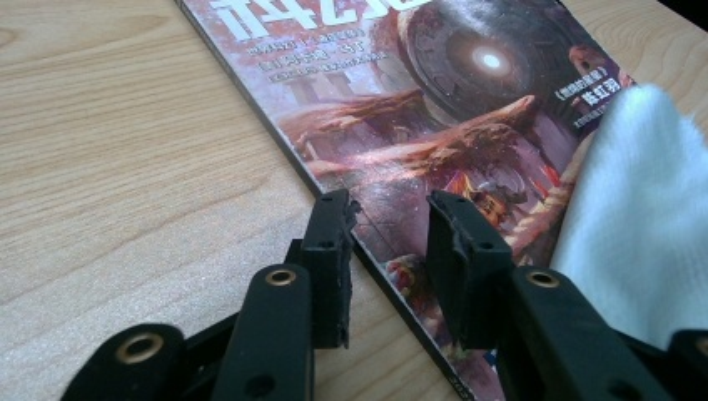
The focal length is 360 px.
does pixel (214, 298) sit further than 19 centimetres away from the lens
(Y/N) N
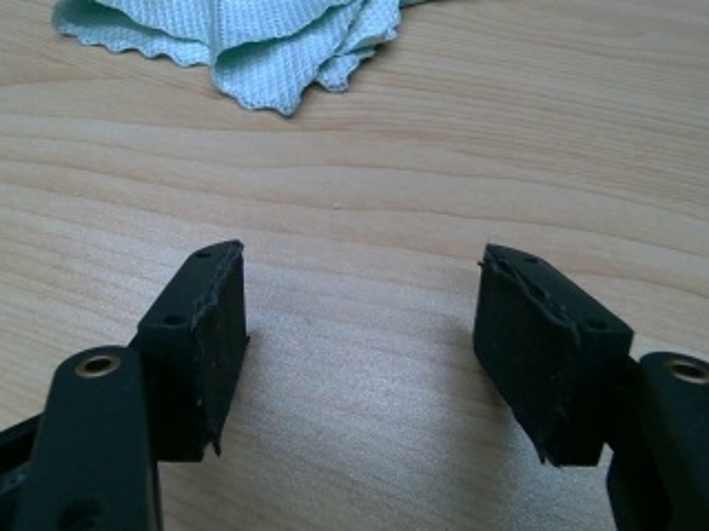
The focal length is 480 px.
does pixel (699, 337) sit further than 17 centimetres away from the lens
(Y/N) N
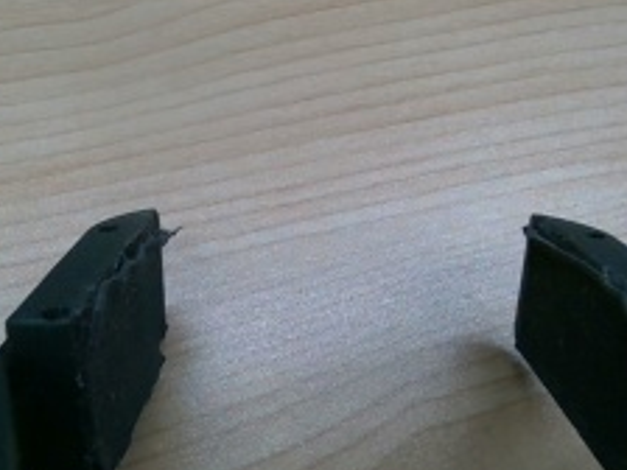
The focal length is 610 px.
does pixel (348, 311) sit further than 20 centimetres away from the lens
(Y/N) N
